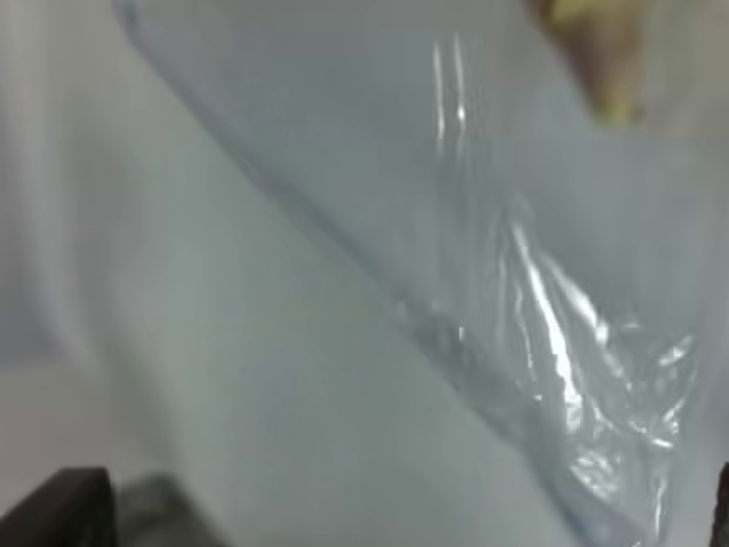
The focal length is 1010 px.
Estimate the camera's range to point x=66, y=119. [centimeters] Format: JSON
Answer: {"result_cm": 62.9}
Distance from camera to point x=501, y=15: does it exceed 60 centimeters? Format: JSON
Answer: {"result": false}
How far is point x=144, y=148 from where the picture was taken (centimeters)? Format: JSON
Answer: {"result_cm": 52.0}
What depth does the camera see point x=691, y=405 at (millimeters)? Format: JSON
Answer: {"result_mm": 237}
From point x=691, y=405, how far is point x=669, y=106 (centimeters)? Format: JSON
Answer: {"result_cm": 7.0}
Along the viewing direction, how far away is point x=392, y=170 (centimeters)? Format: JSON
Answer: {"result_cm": 32.4}
